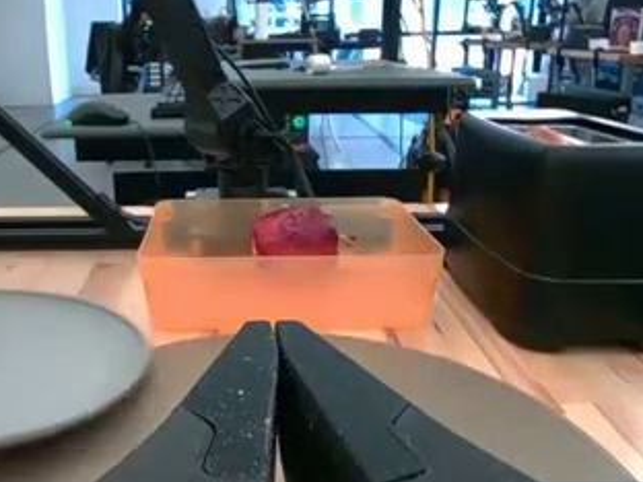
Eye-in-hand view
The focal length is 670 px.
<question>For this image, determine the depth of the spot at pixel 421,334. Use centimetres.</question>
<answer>56.9cm.</answer>
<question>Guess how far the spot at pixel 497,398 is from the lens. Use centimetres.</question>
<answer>48.1cm.</answer>
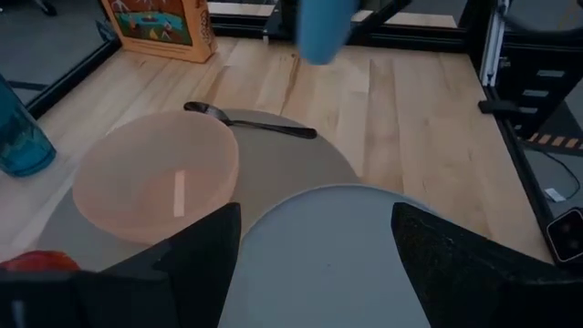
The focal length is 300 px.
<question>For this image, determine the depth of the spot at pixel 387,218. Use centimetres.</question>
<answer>33.9cm.</answer>
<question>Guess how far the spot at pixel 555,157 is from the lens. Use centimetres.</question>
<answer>160.0cm.</answer>
